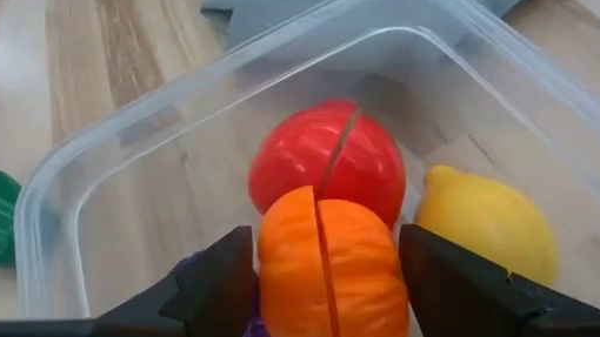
What is the depth separation between the orange fruit at (333, 289) and the tupperware at (67, 183), the farther of the two, in mm? -> 43
How far from the camera would you say point (284, 150) is, in mm? -> 134
Depth ordering question: the red fruit at (327, 160) in front of point (219, 332) relative to the camera? -> No
Is point (178, 300) at less than 30 millimetres from the camera? -> No
Please tell me the depth of point (206, 87) as seen from the camera. I need it in mm. -> 140
